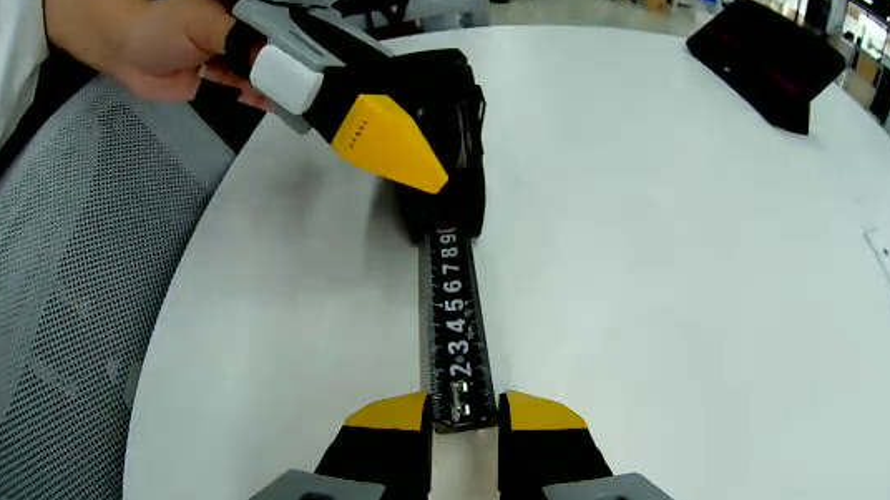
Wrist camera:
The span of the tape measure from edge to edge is 2.1 cm.
